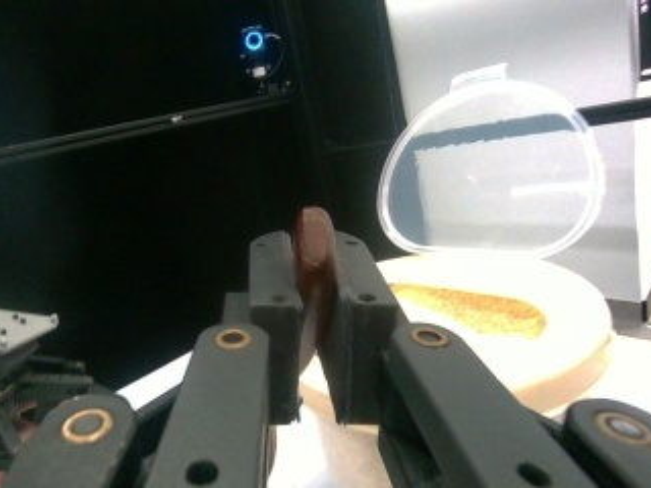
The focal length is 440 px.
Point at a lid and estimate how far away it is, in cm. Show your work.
Pixel: (493, 184)
Edges: (386, 162), (604, 172)
Span in the image = sqrt((604 - 386)**2 + (172 - 162)**2) = 218 px
Actual span ~ 15.8 cm
Depth = focal length * actual span / span in the image = 440 * 15.8 / 218 = 31.9 cm
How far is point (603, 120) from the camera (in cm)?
95.7
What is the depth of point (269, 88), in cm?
151.8
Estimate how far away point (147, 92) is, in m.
1.254
